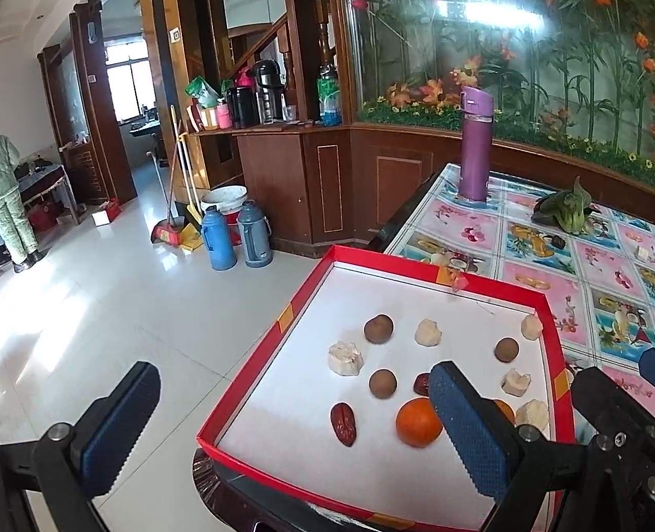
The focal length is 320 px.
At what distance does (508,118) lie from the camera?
1.179 m

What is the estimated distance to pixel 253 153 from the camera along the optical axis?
1.621m

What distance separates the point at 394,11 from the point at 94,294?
2.342 meters

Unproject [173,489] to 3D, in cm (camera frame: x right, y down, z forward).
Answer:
(-47.6, 72.5, 74.9)

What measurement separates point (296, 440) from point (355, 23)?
5.465ft

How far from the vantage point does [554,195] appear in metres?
0.446

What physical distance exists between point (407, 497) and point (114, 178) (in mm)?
3764

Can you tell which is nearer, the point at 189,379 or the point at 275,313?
the point at 189,379

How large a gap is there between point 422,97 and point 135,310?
182.8 centimetres

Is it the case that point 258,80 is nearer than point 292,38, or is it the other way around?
point 292,38

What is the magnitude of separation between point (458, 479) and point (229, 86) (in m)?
2.182

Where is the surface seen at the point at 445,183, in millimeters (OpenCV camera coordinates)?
(257, -178, 640)

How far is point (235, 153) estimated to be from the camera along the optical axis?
6.846 ft

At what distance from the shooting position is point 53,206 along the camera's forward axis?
8.886ft

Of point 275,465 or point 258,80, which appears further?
point 258,80

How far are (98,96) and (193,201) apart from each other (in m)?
2.037

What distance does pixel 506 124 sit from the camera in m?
1.194

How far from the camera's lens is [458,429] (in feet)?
0.281

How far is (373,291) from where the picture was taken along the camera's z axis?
345 millimetres

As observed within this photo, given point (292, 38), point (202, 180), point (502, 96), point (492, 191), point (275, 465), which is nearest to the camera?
point (275, 465)

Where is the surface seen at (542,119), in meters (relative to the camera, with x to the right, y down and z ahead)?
(0.998, -0.663, 1.096)

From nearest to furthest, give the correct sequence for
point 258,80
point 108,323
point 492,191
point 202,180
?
point 492,191
point 108,323
point 258,80
point 202,180

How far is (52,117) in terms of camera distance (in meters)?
2.897
